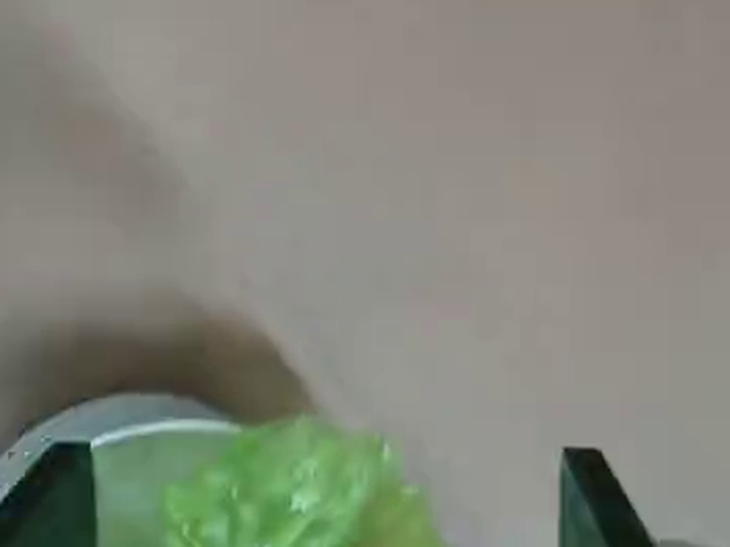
Question: Of the spot at pixel (106, 236) and the spot at pixel (625, 545), which one is farther from the camera?
Answer: The spot at pixel (106, 236)

Question: Which one's nearer, the spot at pixel (58, 541) or the spot at pixel (184, 333)?
Answer: The spot at pixel (58, 541)

Question: How far from the camera would you say the spot at pixel (361, 397) is? Measure in meters.
Answer: Approx. 0.299 meters

Question: Please tell me the depth of the spot at pixel (279, 417) as seen from the camera. Measure in meters.
Answer: Approx. 0.286 meters

Question: Estimate the camera's range to the spot at pixel (619, 186). Measure in meters.
Answer: Approx. 0.323 meters

